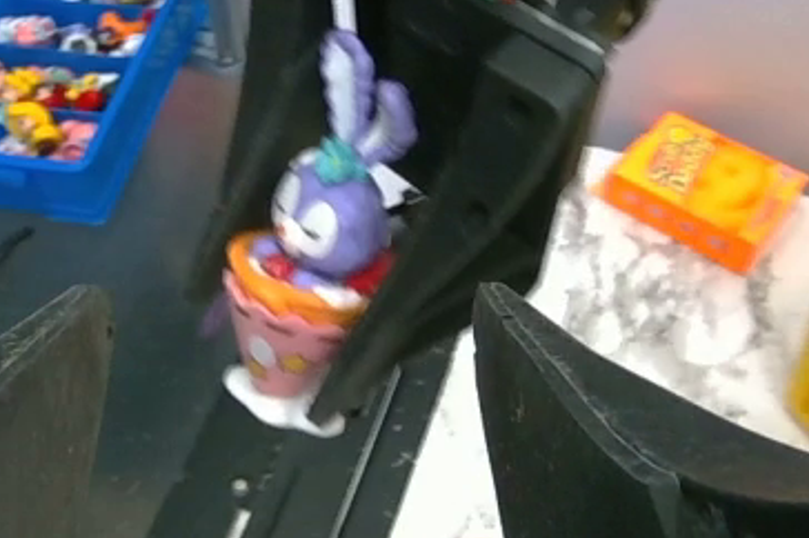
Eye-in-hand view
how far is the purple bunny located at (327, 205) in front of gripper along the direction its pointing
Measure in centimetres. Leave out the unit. 7.1
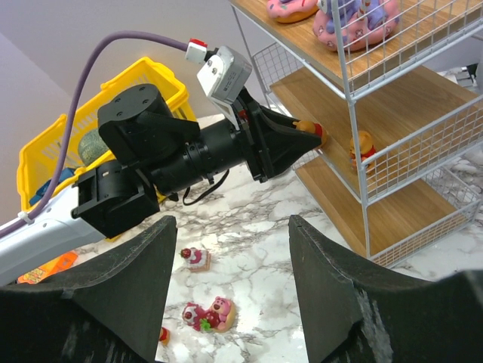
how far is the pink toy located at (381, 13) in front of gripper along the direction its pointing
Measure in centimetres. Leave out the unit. 14.5
